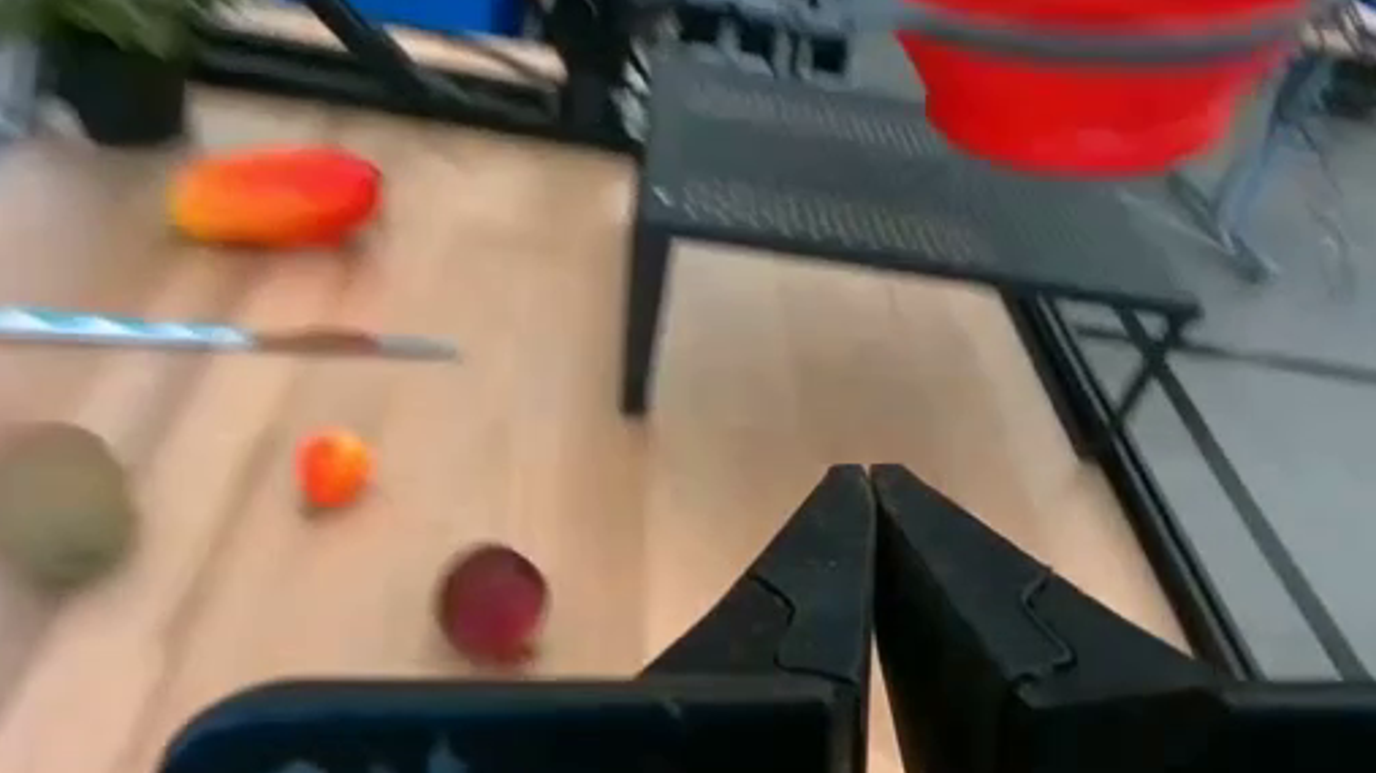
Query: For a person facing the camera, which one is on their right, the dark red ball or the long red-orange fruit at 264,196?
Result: the long red-orange fruit
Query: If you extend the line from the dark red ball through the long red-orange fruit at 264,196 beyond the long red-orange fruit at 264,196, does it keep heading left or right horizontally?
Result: left
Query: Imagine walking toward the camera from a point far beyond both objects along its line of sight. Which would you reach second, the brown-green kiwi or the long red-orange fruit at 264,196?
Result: the brown-green kiwi
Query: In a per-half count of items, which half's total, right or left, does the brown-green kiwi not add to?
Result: right
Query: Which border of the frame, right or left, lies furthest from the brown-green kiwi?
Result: right
